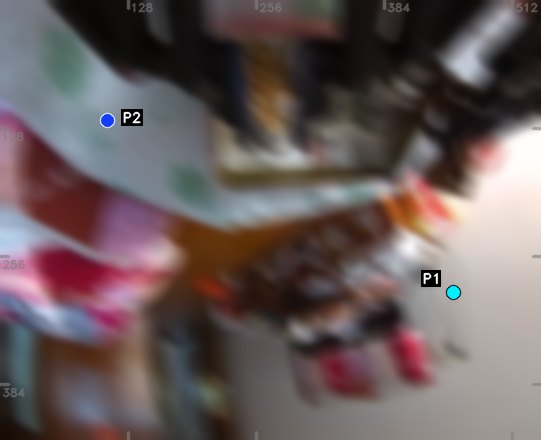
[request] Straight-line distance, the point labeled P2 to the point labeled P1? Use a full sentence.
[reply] distance from the point labeled P2 to the point labeled P1 is roughly 1521 mm
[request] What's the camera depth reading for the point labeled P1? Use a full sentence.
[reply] The depth of the point labeled P1 is 1083 mm.
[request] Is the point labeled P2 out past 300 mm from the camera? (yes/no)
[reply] No.
